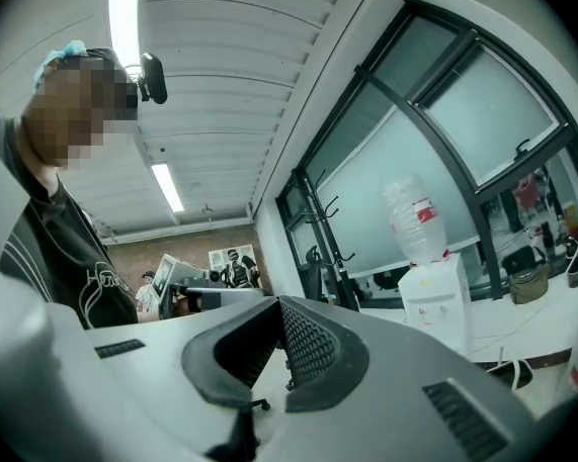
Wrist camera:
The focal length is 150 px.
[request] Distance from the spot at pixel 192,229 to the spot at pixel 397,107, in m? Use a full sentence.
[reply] The segment joining the spot at pixel 397,107 and the spot at pixel 192,229 has a length of 4.029 meters.
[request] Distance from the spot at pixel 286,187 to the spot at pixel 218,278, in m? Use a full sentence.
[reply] The segment joining the spot at pixel 218,278 and the spot at pixel 286,187 has a length of 2.842 meters.
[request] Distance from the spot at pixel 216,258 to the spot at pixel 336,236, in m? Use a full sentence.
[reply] The segment joining the spot at pixel 336,236 and the spot at pixel 216,258 has a length of 2.598 meters.
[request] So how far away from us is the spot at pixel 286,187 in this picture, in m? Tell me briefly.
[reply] The depth of the spot at pixel 286,187 is 2.920 meters.
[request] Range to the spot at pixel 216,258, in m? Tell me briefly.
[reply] The depth of the spot at pixel 216,258 is 3.178 meters.
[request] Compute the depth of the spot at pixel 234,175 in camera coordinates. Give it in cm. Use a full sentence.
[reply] Measured from the camera, the spot at pixel 234,175 is 254.9 centimeters away.
